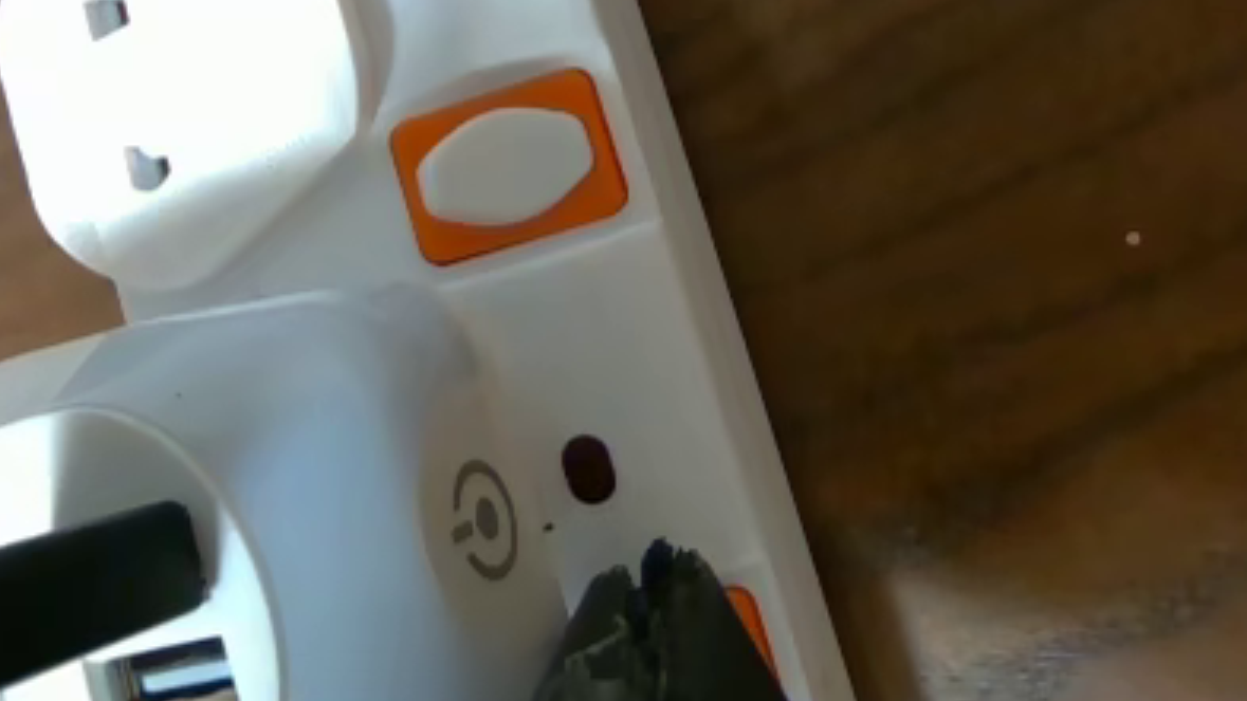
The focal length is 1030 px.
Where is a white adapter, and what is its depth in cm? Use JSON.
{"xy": [420, 379], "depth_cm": 8.1}
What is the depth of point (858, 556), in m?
0.116
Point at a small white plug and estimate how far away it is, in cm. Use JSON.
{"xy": [176, 30], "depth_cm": 11.1}
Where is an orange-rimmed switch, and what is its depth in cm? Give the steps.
Position in the image: (506, 157)
Endpoints: (407, 200), (606, 137)
Size in the image = sqrt((606 - 407)**2 + (200 - 137)**2) = 209 px
True size ~ 2.1 cm
Depth = focal length * true size / size in the image = 1030 * 2.1 / 209 = 10.3 cm
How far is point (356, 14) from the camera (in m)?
0.105
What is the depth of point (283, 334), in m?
0.081
